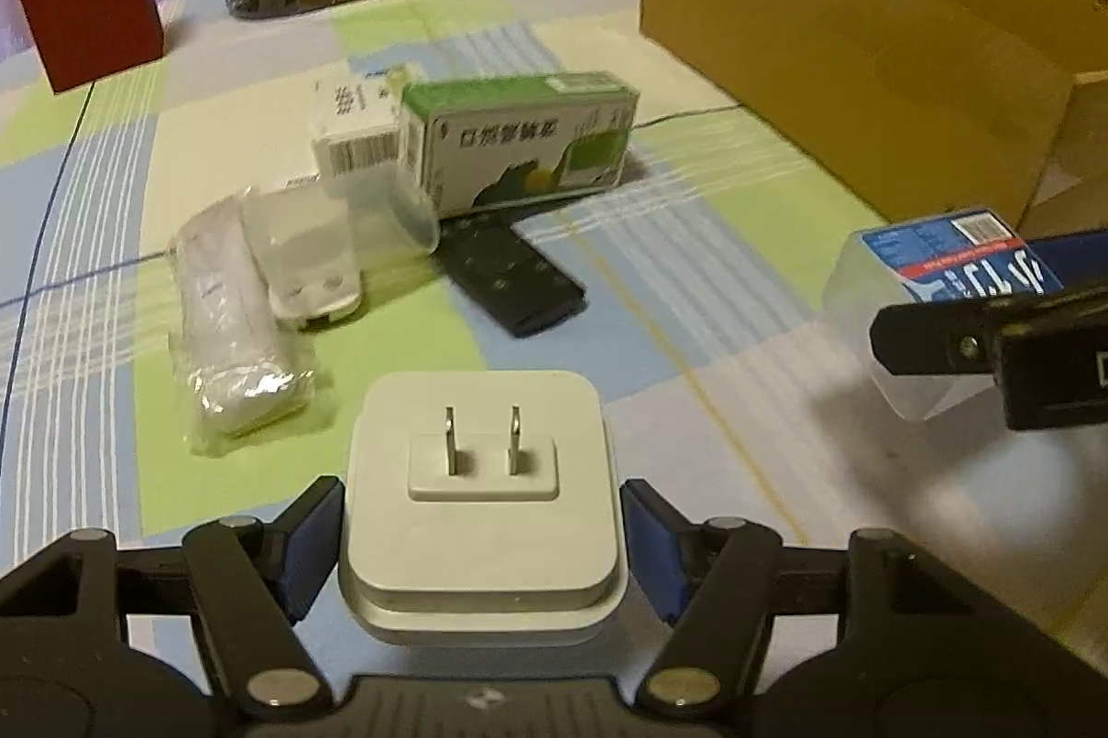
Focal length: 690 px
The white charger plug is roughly 5.4 cm across.
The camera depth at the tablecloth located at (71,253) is 33.8 cm.
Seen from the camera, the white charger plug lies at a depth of 13.1 cm.
